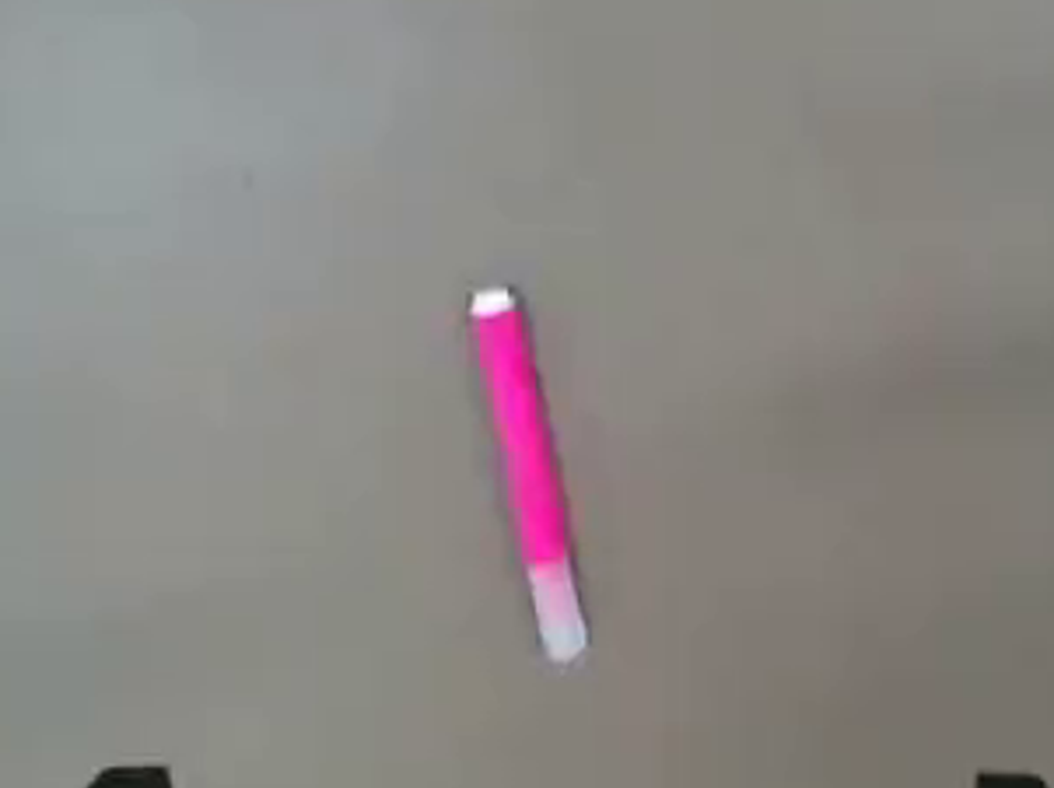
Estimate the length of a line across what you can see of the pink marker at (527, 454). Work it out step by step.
True span ≈ 13.6 cm
Endpoints: (492, 287), (571, 660)
Span in the image = √((571 - 492)² + (660 - 287)²) = 381 px
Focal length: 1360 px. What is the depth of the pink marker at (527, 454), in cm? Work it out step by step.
Depth = focal length · true span / span in the image = 1360 · 13.6 / 381 = 48.5 cm
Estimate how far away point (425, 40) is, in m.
0.457
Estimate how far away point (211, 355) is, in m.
0.476
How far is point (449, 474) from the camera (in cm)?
48.3
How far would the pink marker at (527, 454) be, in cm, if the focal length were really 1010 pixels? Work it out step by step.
Depth = focal length · true span / span in the image = 1010 · 13.6 / 381 = 36.1 cm
